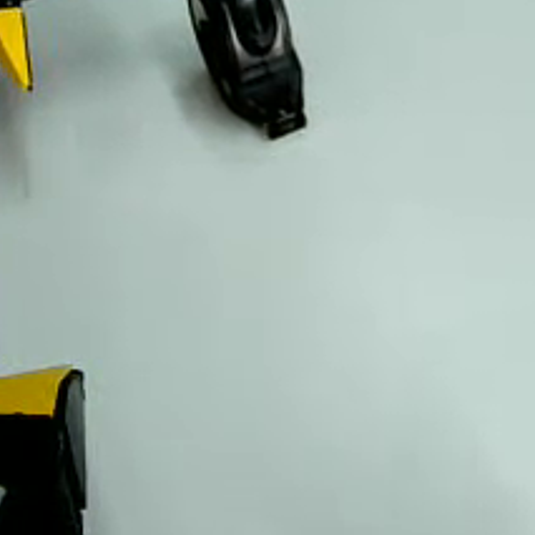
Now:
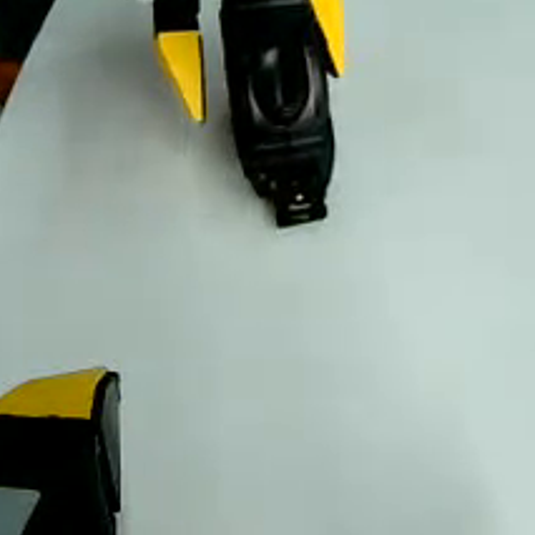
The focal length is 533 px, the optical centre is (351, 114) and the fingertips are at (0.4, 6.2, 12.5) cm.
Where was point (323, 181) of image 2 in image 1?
[299, 98]
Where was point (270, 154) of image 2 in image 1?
[253, 82]
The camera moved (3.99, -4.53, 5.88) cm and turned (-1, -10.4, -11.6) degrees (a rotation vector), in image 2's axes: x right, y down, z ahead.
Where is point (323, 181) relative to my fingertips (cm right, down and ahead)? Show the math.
Match in image 1: (299, 98)
Lens distortion: small
Without the rotation = (299, 98) rotated by (1, 10.4, 11.6) degrees = (401, 88)
Shift in y = 88 − 181 = -93 px
Pixels from centre = 88 − 114 = -26 px
Depth = (focal length × move down − pixels from centre × move ahead) / shift = (533 × (-4.53) − (-26) × 5.88) / (-93) = (-2414.49 − (-152.88)) / (-93) = -2261.61 / (-93) = 24.3 cm
Right of the camera = (x − centre x) × depth / focal length = (323 − 351) × 24.3 / 533 = -1.3 cm
Down from the camera = (y − centre y) × depth / focal length = (181 − 114) × 24.3 / 533 = 3.1 cm
Offset = (right, down, depth) − fingertips = (-1.3, 3.1, 24.3) − (0.4, 6.2, 12.5) = (-1.7, -3.1, 11.8) cm
Between the fingers? no
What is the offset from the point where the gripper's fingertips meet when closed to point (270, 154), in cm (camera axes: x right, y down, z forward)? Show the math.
Match in image 1: (253, 82)
Lens distortion: small
Without the rotation = (253, 82) rotated by (1, 10.4, 11.6) degrees = (359, 64)
Shift in y = 64 − 154 = -90 px
Pixels from centre = 64 − 114 = -50 px
Depth = (focal length × move down − pixels from centre × move ahead) / shift = (533 × (-4.53) − (-50) × 5.88) / (-90) = (-2414.49 − (-294)) / (-90) = -2120.49 / (-90) = 23.6 cm
Right of the camera = (x − centre x) × depth / focal length = (270 − 351) × 23.6 / 533 = -3.6 cm
Down from the camera = (y − centre y) × depth / focal length = (154 − 114) × 23.6 / 533 = 1.8 cm
Offset = (right, down, depth) − fingertips = (-3.6, 1.8, 23.6) − (0.4, 6.2, 12.5) = (-4.0, -4.4, 11.1) cm
Between the fingers? no
